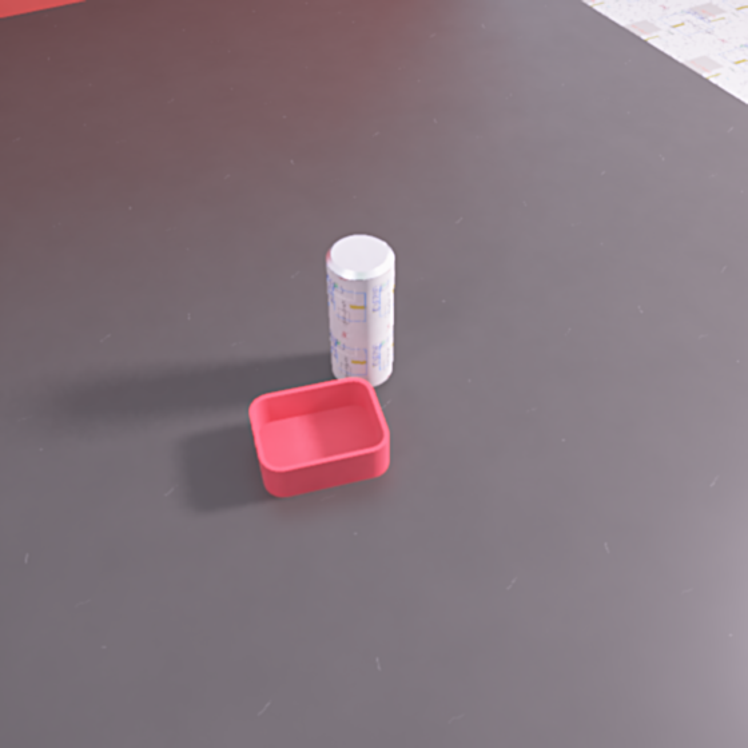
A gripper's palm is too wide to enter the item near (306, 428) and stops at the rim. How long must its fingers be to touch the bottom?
0.031 metres
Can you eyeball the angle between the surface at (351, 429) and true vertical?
90°
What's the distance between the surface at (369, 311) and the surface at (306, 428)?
0.115 metres
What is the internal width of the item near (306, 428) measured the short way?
0.073 metres
